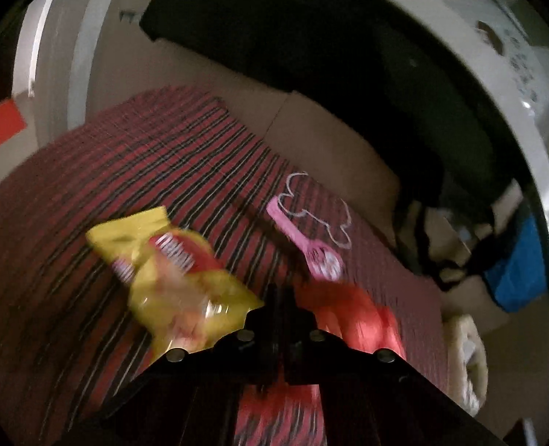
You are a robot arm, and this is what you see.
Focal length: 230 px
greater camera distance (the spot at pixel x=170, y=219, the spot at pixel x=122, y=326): the spot at pixel x=170, y=219
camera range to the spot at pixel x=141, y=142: 19.5 cm
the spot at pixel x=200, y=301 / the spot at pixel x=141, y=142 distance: 18.0 cm
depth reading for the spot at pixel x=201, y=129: 24.9 cm
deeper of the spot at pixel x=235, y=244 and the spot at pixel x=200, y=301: the spot at pixel x=235, y=244
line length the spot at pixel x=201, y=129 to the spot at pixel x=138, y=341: 23.6 cm
